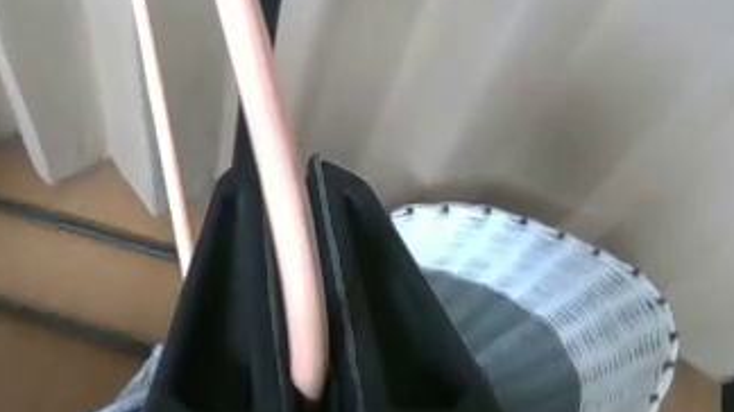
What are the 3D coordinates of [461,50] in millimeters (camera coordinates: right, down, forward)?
(100, -171, 852)

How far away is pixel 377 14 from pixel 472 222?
9.58 inches

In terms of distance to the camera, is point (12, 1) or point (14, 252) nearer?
point (12, 1)

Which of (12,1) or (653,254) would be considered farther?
(653,254)

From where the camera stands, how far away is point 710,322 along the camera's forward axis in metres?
1.148

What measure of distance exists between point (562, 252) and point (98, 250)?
681 mm

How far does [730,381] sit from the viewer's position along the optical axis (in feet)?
4.045

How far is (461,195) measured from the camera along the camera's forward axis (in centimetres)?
104.6

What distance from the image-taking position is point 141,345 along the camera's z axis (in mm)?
1072

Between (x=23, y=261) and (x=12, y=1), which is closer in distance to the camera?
(x=12, y=1)

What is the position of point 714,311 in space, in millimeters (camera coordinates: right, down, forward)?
(472, 147, 1122)

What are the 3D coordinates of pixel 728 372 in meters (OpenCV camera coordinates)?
(0.546, 0.257, 1.250)

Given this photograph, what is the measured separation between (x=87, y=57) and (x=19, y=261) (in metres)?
0.364

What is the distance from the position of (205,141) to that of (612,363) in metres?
0.600

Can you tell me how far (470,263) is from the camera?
87.5 cm

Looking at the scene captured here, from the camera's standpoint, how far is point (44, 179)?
112.3 cm

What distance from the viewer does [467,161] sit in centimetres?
99.0

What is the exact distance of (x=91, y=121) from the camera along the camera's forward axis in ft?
3.429

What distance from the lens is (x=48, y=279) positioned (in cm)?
107.6

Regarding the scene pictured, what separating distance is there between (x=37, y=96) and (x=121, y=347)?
1.275 ft

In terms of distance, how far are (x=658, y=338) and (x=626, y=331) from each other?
1.47 inches
